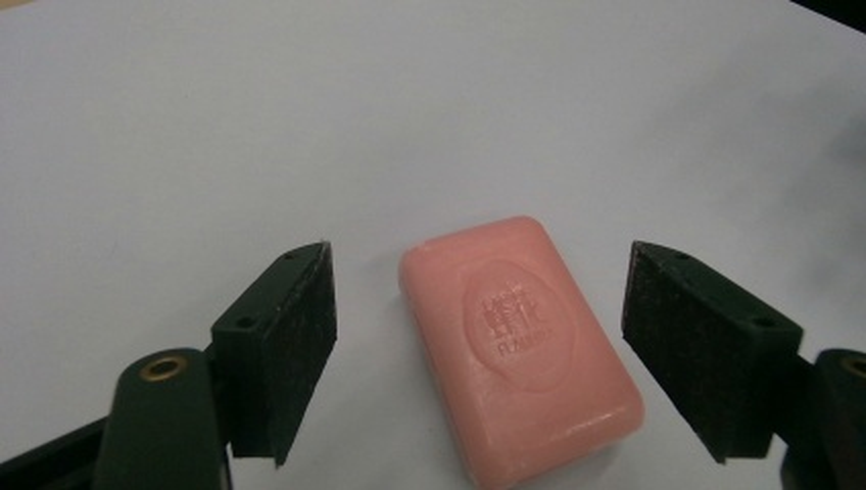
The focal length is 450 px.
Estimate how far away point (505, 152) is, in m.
0.207
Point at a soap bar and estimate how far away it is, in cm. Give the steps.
Position in the image: (536, 384)
Opposite edges: (469, 230), (566, 462)
Span in the image = √((566 − 469)² + (462 − 230)²) = 251 px
Actual span ≈ 7.4 cm
Depth = focal length × actual span / span in the image = 450 × 7.4 / 251 = 13.3 cm
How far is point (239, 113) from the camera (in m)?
0.214
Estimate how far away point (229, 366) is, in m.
0.068
